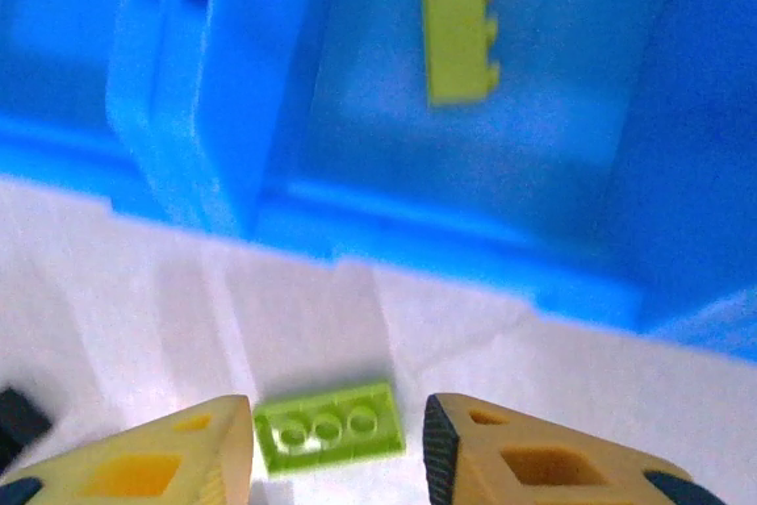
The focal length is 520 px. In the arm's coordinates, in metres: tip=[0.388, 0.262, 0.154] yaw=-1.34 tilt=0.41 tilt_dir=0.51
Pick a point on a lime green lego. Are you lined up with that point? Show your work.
Lime green lego: at (458, 9)
Spot straight below the gripper: (373, 287)
Error right in the image: about 0.032 m
Error up in the image: about 0.105 m
Image right, in the arm's axes = (cos(yaw), sin(yaw)) = (cos(-1.34), sin(-1.34)) = (0.229, -0.973)
Image up, in the arm's axes = (-sin(yaw), cos(yaw)) = (0.973, 0.229)
Move = error right * image right + error up * image up = 0.032 * (0.229, -0.973) + 0.105 * (0.973, 0.229) = (0.109, -0.007) m
Target = tip + move = (0.388, 0.262) + (0.109, -0.007) = (0.497, 0.255) m
Distance to move = sqrt(0.109^2 + (-0.007)^2) = 0.109 m
Lined up (within 0.02 m)? 0.109 >= 0.02, so no
